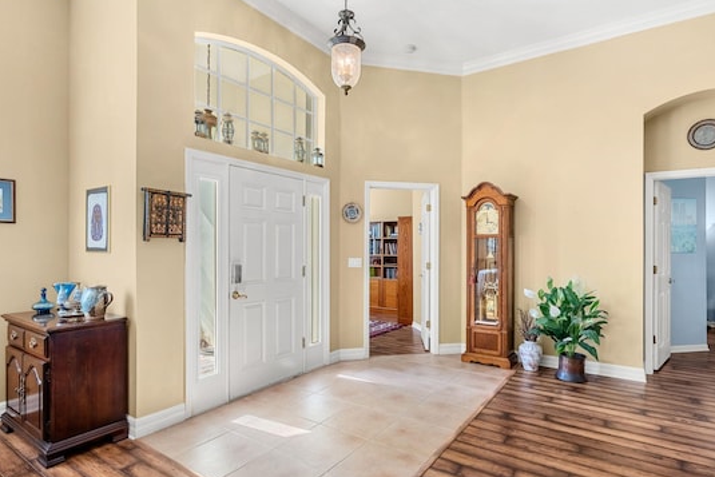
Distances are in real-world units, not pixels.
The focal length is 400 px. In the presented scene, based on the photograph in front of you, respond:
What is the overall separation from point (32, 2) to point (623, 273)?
5.85 metres

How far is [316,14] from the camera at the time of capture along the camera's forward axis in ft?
13.5

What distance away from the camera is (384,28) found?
4.31 metres

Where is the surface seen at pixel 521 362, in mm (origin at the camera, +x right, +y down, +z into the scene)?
(1867, 1410, 4417)

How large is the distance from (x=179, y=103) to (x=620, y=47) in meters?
4.29

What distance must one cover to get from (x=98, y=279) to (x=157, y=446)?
136 cm

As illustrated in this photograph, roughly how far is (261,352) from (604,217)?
3777 millimetres

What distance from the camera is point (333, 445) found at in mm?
2707

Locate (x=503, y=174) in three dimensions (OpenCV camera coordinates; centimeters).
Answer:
(177, -77, 482)

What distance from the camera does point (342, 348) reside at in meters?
4.78

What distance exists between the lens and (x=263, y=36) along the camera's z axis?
12.9 feet

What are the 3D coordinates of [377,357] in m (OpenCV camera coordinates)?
(0.26, 1.48, 4.92)

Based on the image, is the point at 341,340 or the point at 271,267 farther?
the point at 341,340

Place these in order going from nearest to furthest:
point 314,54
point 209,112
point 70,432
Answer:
point 70,432, point 209,112, point 314,54

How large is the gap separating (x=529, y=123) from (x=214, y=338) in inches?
160

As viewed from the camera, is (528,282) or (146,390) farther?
(528,282)

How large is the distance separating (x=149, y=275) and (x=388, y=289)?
539 centimetres

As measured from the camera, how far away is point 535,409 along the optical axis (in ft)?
10.7

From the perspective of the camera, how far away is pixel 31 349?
9.08 ft

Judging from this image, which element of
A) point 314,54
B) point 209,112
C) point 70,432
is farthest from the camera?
point 314,54

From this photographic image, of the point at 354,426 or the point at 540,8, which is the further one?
the point at 540,8

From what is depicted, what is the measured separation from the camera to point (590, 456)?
248 cm

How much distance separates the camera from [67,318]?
9.30ft
